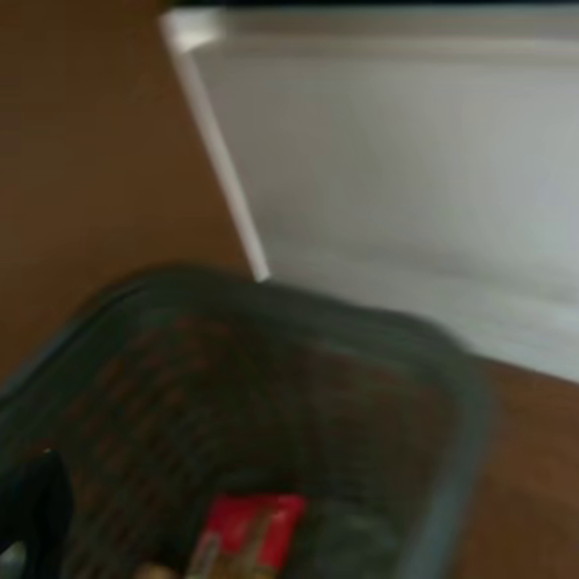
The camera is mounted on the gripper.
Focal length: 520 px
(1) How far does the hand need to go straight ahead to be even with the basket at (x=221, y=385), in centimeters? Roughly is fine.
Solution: Roughly 34 centimeters
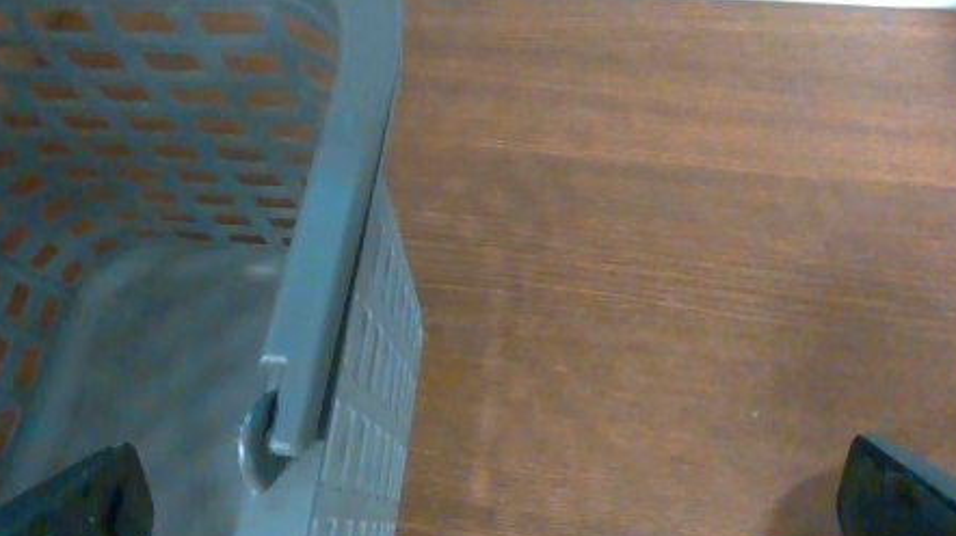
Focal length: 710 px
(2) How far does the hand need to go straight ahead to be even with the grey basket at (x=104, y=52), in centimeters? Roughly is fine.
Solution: Roughly 26 centimeters
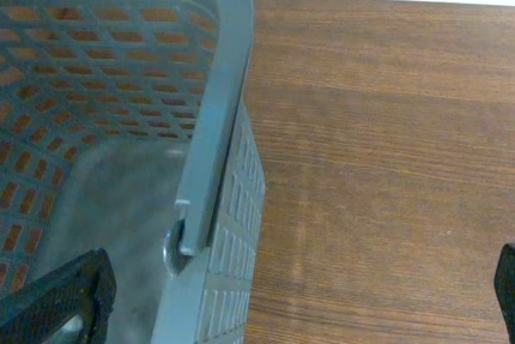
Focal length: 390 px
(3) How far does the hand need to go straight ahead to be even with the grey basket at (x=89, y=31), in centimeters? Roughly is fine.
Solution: Roughly 27 centimeters
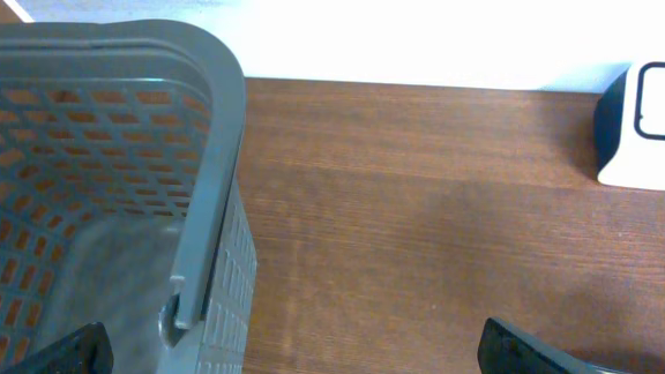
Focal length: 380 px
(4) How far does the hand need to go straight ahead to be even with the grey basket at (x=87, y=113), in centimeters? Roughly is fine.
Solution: Roughly 26 centimeters
